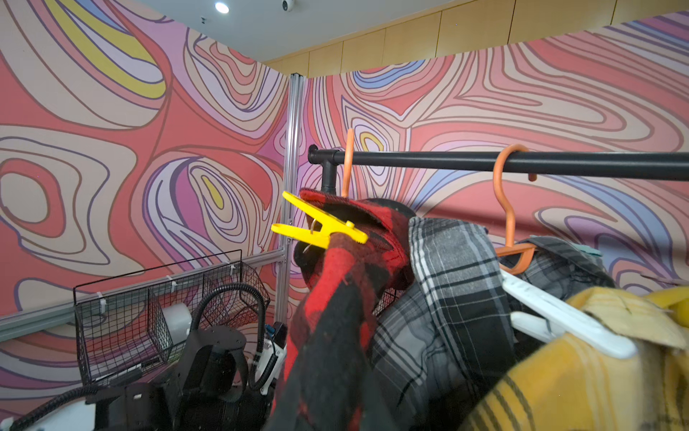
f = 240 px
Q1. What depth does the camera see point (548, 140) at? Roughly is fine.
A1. I'd estimate 47 centimetres.

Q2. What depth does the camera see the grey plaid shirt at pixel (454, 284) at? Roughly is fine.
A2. I'd estimate 11 centimetres.

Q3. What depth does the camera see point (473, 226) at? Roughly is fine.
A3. I'd estimate 12 centimetres.

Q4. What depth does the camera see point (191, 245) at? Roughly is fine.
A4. I'd estimate 64 centimetres.

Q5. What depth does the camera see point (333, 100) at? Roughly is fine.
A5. I'd estimate 75 centimetres.

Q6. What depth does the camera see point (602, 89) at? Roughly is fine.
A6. I'd estimate 43 centimetres.

